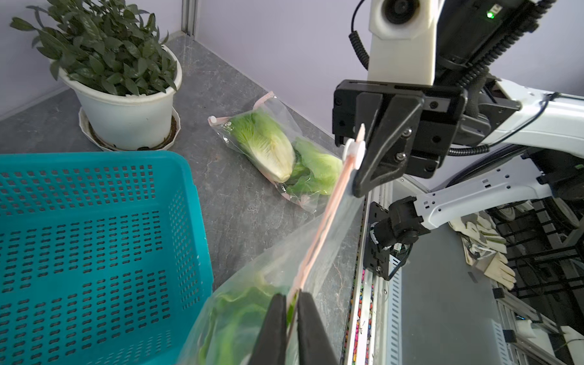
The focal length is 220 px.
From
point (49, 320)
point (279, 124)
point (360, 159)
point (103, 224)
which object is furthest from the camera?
point (279, 124)

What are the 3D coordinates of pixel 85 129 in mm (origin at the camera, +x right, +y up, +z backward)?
(-381, 91, -393)

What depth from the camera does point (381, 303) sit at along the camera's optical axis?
0.510 metres

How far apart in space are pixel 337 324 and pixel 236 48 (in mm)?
749

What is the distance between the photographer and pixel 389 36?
13.4 cm

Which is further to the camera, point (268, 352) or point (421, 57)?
point (421, 57)

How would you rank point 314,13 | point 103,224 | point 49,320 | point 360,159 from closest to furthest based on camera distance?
point 360,159, point 49,320, point 103,224, point 314,13

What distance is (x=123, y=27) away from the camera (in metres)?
0.313

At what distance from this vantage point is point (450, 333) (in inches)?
21.89

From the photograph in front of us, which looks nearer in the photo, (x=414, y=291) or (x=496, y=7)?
(x=496, y=7)

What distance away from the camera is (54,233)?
0.312 metres

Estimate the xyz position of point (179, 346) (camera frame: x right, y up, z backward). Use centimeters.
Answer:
(-12.8, -17.4, -24.3)

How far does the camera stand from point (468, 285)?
0.672 metres

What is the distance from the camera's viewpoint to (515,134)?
0.254m

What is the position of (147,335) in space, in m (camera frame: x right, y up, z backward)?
(-0.206, -0.203, -0.303)

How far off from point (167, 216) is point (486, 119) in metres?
0.465

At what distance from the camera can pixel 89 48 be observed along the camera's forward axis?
290 millimetres

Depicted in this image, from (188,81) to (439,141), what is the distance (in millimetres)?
604

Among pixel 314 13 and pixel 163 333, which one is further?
pixel 314 13

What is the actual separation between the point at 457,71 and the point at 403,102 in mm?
95

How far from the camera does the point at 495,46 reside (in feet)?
0.586

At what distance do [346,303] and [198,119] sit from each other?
1.714 feet

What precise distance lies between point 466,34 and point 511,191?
1.034 ft
